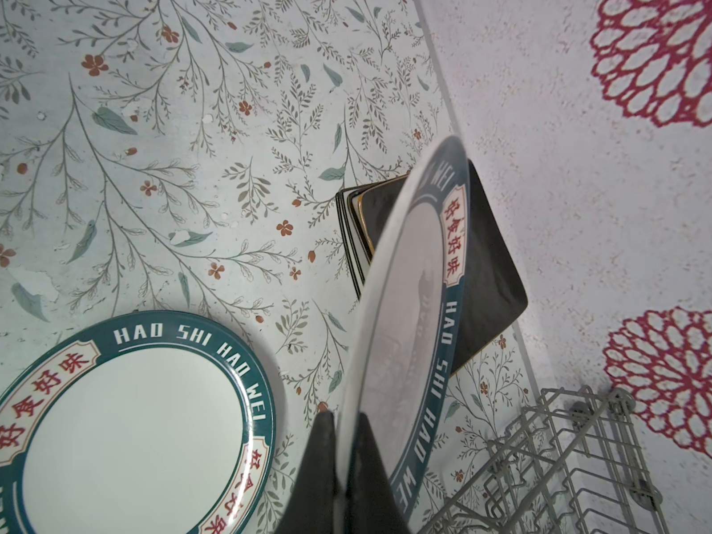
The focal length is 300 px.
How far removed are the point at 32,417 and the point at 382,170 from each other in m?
0.387

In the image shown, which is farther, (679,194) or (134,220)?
(679,194)

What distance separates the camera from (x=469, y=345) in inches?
13.46

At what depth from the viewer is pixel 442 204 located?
0.169 m

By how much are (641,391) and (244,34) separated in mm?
652

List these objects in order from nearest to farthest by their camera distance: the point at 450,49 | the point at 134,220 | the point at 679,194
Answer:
the point at 134,220 → the point at 679,194 → the point at 450,49

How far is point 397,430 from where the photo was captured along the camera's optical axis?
161 millimetres

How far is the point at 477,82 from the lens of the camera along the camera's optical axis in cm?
49.5

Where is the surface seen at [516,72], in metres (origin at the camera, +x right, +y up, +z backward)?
(0.238, 0.270, -0.447)

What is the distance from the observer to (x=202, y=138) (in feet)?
0.933

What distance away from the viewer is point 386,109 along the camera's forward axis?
0.423 m

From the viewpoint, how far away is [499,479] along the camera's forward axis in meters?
0.401

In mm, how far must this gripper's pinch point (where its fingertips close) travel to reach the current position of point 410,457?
96

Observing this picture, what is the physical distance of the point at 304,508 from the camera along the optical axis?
0.196ft

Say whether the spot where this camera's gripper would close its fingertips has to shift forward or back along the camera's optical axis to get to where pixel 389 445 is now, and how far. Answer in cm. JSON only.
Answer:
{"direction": "forward", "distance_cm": 5.7}

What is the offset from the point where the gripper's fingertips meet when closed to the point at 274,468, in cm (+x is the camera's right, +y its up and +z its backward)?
(-6.8, -12.2, -17.5)

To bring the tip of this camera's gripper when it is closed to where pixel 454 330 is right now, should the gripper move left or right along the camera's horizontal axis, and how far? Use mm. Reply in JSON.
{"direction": "right", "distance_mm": 77}

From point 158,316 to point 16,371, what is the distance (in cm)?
9.1

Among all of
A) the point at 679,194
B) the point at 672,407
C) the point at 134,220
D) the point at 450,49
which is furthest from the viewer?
the point at 450,49

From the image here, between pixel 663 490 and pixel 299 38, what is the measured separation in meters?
0.730

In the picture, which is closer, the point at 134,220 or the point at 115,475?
the point at 115,475

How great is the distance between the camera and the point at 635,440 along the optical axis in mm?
413

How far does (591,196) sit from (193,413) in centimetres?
51.6

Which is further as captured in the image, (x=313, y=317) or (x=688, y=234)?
(x=688, y=234)

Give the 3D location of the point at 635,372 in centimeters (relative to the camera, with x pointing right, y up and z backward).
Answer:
(37.1, -13.1, -41.8)

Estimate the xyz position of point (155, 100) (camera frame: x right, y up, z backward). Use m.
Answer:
(-0.188, 0.147, -0.268)

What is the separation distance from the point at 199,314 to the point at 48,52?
23.8 centimetres
